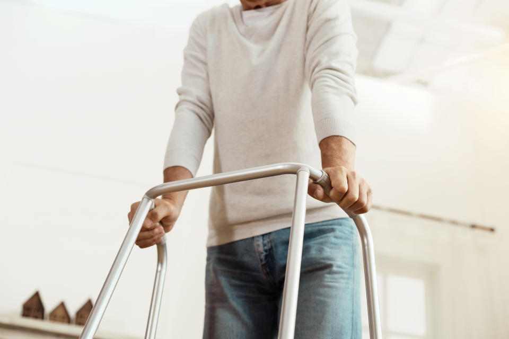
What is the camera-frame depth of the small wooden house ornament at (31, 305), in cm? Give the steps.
Edge pixels: (36, 290), (36, 319)
True span parallel to the image plane ≈ 13.0 cm
Span in the image = 319 - 290 = 29 px
Focal length ≈ 490 px
Distance = focal length · true span / span in the image = 490 · 13.0 / 29 = 219.7 cm
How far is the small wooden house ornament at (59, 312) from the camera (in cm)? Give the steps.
Edge pixels: (48, 317), (70, 317)
True span parallel to the image plane ≈ 10.2 cm
Span in the image = 70 - 48 = 22 px
Distance = focal length · true span / span in the image = 490 · 10.2 / 22 = 227.2 cm
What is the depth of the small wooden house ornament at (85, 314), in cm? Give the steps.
Edge pixels: (89, 299), (77, 324)
True span parallel to the image plane ≈ 13.1 cm
Span in the image = √((89 - 77)² + (324 - 299)²) = 28 px
Distance = focal length · true span / span in the image = 490 · 13.1 / 28 = 229.2 cm
